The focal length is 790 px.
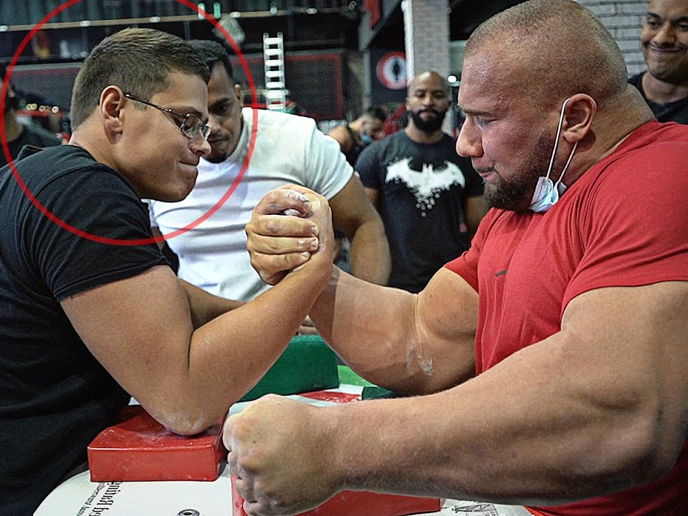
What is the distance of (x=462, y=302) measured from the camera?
1708mm

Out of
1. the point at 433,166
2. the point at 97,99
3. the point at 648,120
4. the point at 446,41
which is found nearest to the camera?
the point at 648,120

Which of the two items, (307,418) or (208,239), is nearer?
(307,418)

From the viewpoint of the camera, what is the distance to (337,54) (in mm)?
16097

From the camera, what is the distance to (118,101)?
1.58 meters

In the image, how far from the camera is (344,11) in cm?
1553

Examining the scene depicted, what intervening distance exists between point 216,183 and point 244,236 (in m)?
0.20

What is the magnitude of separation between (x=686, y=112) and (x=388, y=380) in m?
1.87

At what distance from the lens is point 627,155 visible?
1.18m

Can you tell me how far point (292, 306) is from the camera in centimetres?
153

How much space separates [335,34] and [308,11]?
3.10 feet

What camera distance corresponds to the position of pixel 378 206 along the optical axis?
4.45m

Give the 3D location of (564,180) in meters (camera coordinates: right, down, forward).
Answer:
(0.38, -0.13, 1.36)

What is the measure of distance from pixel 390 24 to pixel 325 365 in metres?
11.8

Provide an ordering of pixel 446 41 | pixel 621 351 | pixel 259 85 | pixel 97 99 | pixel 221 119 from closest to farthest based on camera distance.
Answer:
pixel 621 351 → pixel 97 99 → pixel 221 119 → pixel 446 41 → pixel 259 85

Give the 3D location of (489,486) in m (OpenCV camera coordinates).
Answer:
(0.17, 0.27, 0.94)

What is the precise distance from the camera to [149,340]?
1.36 m

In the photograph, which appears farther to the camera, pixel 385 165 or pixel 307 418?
pixel 385 165

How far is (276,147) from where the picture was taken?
8.77 ft

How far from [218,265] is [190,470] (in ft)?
4.29

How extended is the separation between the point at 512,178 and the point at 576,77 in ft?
0.68

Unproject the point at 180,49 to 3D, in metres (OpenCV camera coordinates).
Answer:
(-0.34, -0.43, 1.64)

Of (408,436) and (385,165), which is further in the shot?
(385,165)
